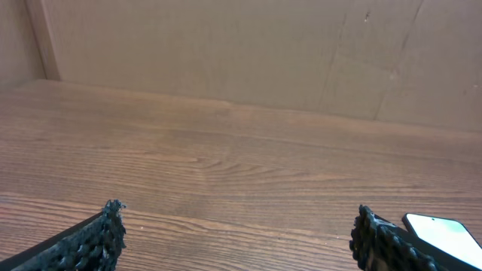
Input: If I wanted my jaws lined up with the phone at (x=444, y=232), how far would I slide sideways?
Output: Right 26.6 centimetres.
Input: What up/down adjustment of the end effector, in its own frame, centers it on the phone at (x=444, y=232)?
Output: Down 18.1 centimetres.
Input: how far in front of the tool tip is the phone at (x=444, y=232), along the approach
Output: Roughly 15.9 centimetres.
